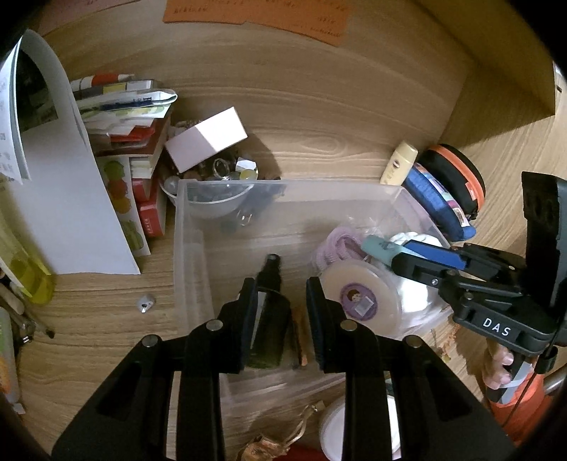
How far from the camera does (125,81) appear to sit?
0.422 ft

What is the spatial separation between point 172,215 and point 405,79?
0.382m

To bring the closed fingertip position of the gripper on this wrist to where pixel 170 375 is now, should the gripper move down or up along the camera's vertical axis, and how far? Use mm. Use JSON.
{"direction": "down", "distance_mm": 19}

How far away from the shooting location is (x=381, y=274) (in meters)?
0.150

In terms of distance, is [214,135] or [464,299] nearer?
[464,299]

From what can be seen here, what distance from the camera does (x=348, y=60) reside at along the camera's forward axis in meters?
0.205

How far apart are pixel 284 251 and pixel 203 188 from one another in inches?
4.24

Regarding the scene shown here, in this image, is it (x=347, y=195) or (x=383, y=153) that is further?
(x=383, y=153)

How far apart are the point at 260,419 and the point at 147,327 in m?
0.117

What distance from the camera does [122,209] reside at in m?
0.147

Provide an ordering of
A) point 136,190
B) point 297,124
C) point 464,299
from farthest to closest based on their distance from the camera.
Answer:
point 297,124 → point 136,190 → point 464,299

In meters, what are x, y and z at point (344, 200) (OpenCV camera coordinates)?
(0.069, -0.036, 0.237)

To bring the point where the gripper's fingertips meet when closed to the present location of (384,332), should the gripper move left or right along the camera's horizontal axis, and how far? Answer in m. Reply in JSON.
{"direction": "right", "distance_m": 0.066}

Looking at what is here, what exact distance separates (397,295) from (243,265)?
0.140 metres

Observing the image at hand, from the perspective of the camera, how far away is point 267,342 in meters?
0.118

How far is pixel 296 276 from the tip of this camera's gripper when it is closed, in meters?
0.084

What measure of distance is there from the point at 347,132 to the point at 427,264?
24.1 cm

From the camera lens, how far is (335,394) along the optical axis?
14.0 cm

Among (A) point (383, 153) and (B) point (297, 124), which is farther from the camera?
(A) point (383, 153)

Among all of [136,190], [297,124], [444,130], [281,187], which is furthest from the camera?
[444,130]

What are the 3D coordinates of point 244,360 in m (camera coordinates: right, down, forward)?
(-0.014, 0.047, 0.070)

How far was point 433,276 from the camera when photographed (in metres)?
0.118

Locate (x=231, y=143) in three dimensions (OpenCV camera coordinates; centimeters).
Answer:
(-4.6, -8.0, 18.2)

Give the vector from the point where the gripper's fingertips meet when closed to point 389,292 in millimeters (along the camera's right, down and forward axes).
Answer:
(77, 8, 10)

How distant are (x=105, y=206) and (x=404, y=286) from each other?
22.7 cm

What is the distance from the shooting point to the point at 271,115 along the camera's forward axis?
9.50 inches

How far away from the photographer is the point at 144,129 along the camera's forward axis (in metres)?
0.106
